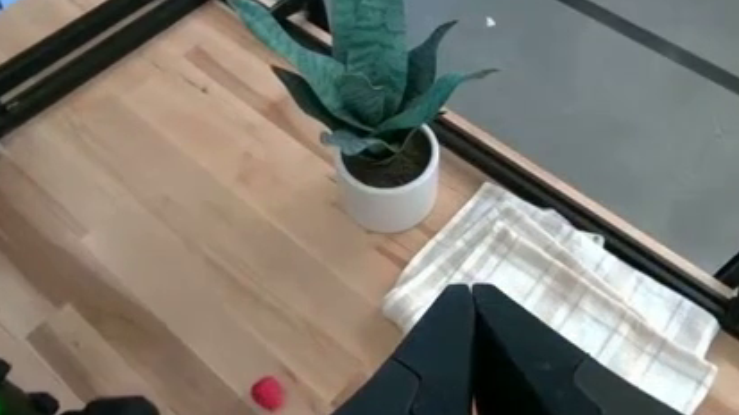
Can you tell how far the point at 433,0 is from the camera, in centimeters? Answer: 205.6 centimeters
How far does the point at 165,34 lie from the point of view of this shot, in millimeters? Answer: 748 millimeters
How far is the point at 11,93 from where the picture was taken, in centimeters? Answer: 69.8 centimeters
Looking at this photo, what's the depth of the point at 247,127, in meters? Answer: 0.660 meters
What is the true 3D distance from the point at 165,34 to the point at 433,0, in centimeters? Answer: 148.8 centimeters
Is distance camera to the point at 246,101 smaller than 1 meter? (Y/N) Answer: Y
